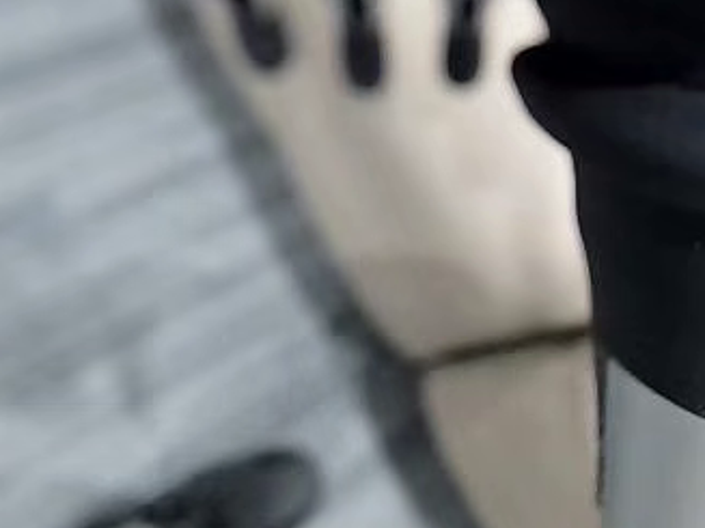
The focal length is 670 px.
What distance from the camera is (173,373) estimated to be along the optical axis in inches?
24.96

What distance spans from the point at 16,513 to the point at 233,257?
261 millimetres

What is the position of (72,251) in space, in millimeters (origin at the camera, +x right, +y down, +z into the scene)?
(-249, -14, 654)

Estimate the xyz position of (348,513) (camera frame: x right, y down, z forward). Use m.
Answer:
(-0.001, 0.218, 0.622)

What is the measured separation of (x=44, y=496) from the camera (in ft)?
1.975

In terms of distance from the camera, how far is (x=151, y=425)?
0.622 metres

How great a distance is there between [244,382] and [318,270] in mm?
122

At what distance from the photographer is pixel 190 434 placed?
2.041 feet

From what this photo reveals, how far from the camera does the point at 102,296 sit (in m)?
0.647

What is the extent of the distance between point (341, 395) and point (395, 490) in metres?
0.097

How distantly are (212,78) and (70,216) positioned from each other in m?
0.190

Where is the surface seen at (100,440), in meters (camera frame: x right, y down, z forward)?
(-0.206, 0.145, 0.615)

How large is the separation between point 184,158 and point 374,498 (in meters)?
0.368

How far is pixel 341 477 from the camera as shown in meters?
0.628

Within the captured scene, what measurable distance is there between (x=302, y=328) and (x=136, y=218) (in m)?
0.186

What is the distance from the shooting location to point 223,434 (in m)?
0.625

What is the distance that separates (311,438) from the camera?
0.632 metres

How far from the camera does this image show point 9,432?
2.013 feet
